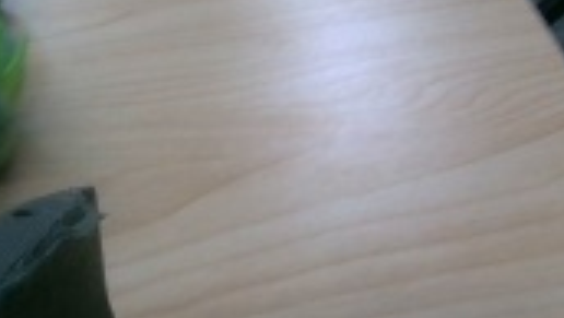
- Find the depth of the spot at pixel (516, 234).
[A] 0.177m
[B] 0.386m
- [A]
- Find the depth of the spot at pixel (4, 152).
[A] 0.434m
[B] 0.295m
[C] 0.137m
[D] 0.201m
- [D]
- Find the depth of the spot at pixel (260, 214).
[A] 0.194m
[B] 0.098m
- [A]
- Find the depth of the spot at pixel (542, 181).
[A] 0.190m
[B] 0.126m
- [A]
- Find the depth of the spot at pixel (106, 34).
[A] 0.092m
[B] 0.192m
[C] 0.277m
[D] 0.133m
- [C]
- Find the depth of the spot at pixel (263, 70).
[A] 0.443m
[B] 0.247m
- [B]
